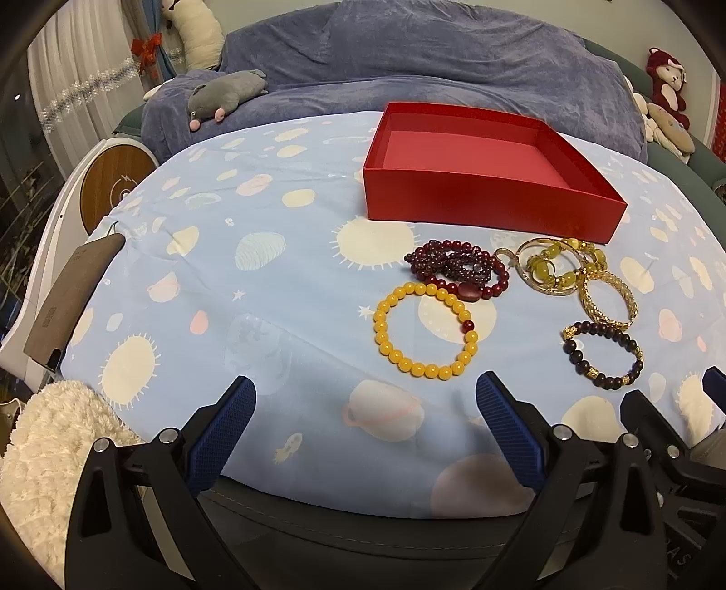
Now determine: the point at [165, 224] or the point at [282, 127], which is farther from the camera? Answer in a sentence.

From the camera's viewpoint, the farther of the point at [165, 224] and the point at [282, 127] is the point at [282, 127].

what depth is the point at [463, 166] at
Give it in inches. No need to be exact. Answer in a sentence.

Looking through the camera, the point at [463, 166] is about 11 inches away.

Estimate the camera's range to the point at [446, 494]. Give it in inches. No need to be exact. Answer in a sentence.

Along the camera's viewing axis, the point at [446, 494] is 4 inches out.

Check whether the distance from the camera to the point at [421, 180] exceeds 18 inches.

No

